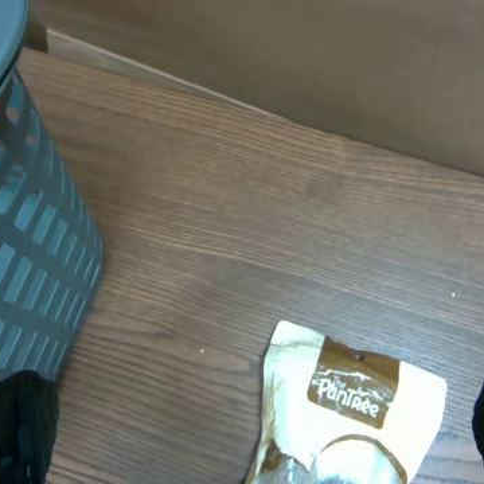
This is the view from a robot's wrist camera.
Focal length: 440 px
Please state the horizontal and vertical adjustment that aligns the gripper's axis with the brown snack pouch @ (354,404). Move the gripper 7.7 cm right and 20.3 cm down.
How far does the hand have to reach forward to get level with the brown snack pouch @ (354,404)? I'd say 19.2 cm.
